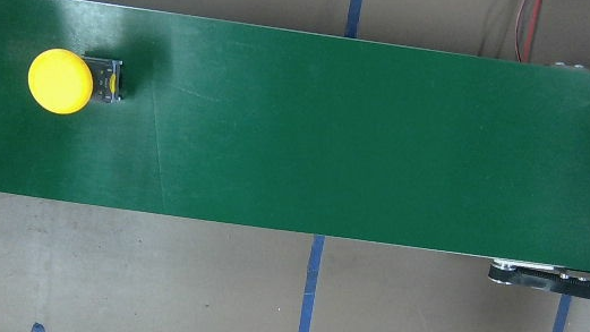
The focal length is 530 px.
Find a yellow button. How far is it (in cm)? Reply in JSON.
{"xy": [59, 76], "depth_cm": 34.3}
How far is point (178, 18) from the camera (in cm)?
37.5
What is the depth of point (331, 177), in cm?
39.5
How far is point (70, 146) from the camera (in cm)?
39.2
